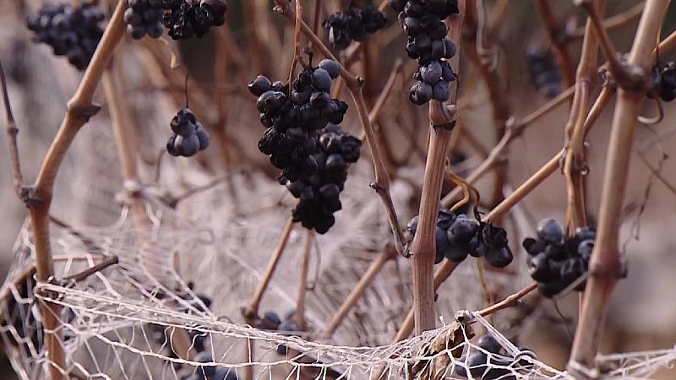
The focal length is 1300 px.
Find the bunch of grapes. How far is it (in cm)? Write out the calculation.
Location: (297, 117)
Endpoints: (280, 182), (324, 59)
Size in pixels = √((324 − 280)² + (182 − 59)²) = 131 px
Actual size ≈ 8.0 cm
Depth = focal length × actual size ÷ size in pixels = 1300 × 8.0 ÷ 131 = 79.4 cm
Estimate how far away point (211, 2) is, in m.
0.81
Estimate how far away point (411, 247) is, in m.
0.82
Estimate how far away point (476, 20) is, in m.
1.16
